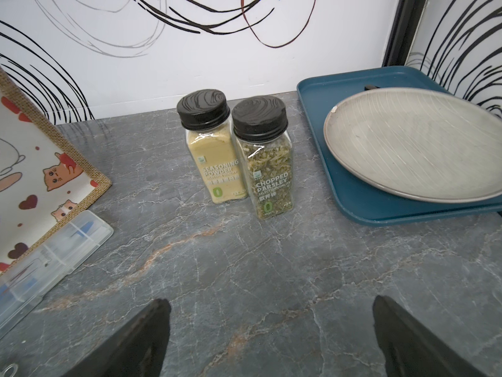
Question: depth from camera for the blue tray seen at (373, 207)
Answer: 211 mm

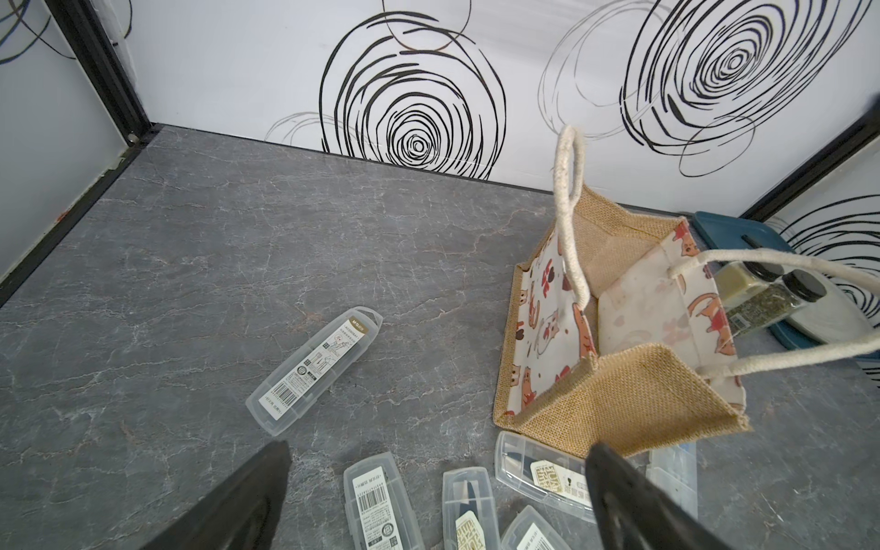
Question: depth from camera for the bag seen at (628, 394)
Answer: 265 mm

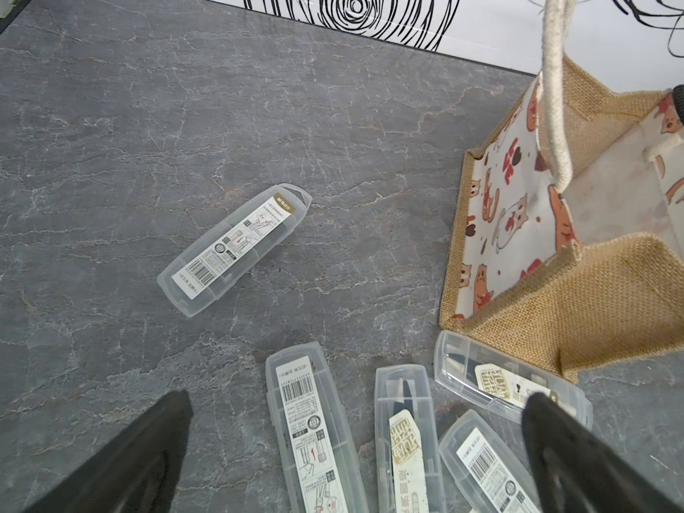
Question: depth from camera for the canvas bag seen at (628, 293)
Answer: 238 mm

